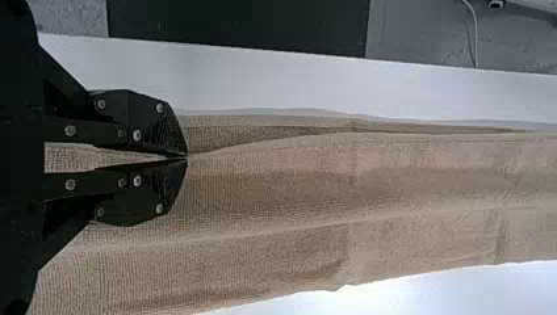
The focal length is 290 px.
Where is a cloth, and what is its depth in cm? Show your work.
Pixel: (327, 202)
Endpoints: (293, 117), (293, 292)
Size in pixels = 292 - 117 = 175 px
Physical size ~ 15.1 cm
Depth = focal length * physical size / size in pixels = 290 * 15.1 / 175 = 25.0 cm
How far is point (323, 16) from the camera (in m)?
0.632
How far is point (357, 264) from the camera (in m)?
0.264
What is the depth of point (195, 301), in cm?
22.5
